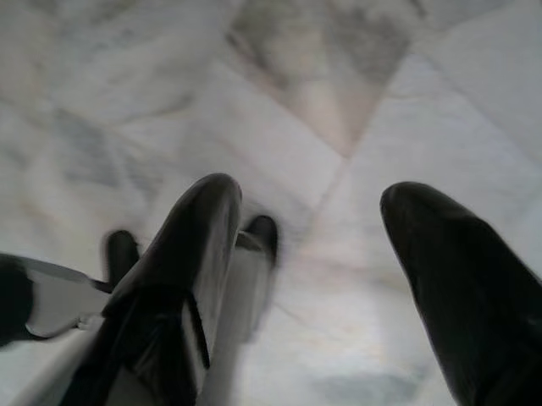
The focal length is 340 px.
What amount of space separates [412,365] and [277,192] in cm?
40.5

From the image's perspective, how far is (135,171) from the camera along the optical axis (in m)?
0.665

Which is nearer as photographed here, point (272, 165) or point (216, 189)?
point (216, 189)

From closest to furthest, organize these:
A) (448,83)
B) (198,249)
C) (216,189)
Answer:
(198,249) < (216,189) < (448,83)

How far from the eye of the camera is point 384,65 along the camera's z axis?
2.032 ft

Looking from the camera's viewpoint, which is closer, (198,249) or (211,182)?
(198,249)

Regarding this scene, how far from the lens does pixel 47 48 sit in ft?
2.685

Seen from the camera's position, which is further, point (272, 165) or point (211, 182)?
point (272, 165)

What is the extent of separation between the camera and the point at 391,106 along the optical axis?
620mm

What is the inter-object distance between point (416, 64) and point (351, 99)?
5.09 inches

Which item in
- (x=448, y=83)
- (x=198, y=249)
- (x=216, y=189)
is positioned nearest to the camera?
(x=198, y=249)

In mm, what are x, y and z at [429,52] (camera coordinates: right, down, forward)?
(286, -265, 613)

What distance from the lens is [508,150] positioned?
1.985ft

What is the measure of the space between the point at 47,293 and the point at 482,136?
27.56 inches

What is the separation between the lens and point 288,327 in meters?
0.643

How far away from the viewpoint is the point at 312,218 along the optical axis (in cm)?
63.3

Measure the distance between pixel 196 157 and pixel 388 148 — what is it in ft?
1.159

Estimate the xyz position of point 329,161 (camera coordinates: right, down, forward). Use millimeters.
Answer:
(107, -72, 630)

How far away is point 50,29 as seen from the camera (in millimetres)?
825

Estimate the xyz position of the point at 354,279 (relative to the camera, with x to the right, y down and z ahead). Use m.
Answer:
(0.154, 0.145, 0.631)

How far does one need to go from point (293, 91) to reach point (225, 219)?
589mm

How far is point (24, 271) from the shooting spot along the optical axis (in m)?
0.359

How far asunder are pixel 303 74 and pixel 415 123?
0.220 meters
